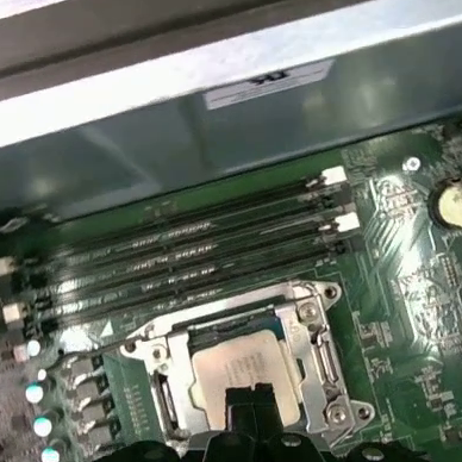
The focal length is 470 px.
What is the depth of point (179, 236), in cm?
21.6
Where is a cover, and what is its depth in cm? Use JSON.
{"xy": [319, 344], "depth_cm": 20.8}
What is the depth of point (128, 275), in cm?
21.6
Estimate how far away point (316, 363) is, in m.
0.207
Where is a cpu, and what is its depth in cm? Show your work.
Location: (232, 372)
Edge pixels: (195, 382), (299, 376)
Size in the image = sqrt((299 - 195)^2 + (382 - 376)^2) = 104 px
True size: about 4.5 cm
Distance from the camera = focal length * true size / size in the image = 470 * 4.5 / 104 = 20.3 cm
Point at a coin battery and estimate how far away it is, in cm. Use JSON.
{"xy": [457, 204], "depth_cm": 21.1}
